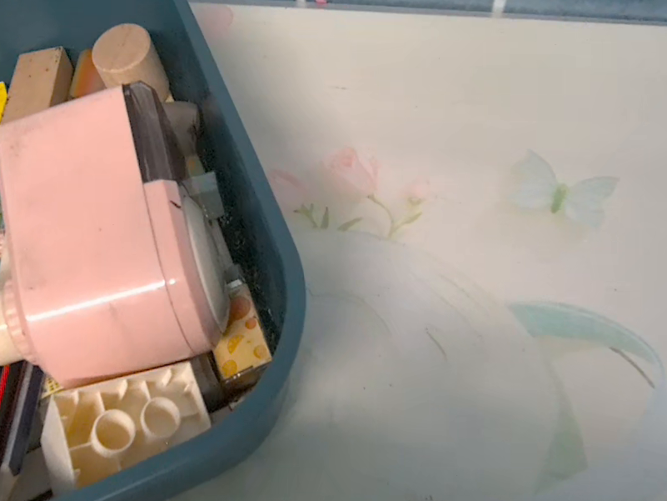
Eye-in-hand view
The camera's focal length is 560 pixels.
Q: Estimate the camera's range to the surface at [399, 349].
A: 23.3cm
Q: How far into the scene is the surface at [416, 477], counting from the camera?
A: 20.8cm
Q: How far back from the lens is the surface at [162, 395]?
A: 18.0cm
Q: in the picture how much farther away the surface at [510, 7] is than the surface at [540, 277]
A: 10.5cm
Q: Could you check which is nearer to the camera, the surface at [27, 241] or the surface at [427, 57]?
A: The surface at [27, 241]
